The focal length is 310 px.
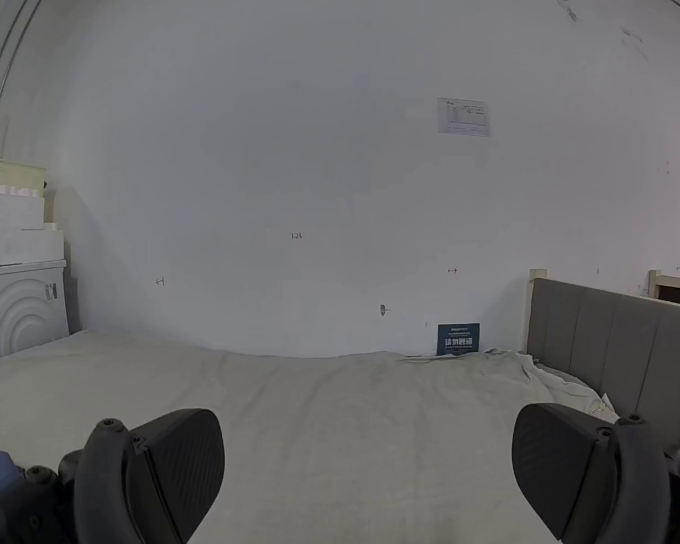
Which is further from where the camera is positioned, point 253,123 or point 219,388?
point 253,123

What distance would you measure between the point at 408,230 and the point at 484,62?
862 millimetres

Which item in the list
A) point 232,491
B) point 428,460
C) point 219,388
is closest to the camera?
point 232,491

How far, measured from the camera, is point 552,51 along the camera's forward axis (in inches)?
40.67

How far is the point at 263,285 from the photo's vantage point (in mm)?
1229

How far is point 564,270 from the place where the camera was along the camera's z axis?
1.125 m

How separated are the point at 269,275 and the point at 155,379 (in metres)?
0.583

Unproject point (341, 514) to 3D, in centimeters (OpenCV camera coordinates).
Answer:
(-0.8, 38.7, 40.3)

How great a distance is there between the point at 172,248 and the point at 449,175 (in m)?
1.206

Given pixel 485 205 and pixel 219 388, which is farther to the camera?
pixel 485 205

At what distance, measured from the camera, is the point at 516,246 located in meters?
1.138

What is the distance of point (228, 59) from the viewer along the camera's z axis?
116.1 cm

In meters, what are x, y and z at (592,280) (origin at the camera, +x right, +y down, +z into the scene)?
(1.149, 0.047, 1.114)

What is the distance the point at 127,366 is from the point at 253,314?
1.770 feet

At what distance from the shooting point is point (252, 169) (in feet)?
3.926

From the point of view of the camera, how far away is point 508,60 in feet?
3.494

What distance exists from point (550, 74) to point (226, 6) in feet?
5.371

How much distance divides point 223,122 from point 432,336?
1253mm

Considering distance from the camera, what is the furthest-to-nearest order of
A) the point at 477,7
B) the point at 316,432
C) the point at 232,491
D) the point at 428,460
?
the point at 477,7
the point at 316,432
the point at 428,460
the point at 232,491

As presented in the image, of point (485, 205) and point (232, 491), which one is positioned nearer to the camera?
point (232, 491)

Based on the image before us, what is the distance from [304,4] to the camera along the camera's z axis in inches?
43.67

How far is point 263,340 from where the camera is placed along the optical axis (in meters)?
1.244

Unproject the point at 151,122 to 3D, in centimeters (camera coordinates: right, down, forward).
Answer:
(-91.7, -69.5, 121.6)
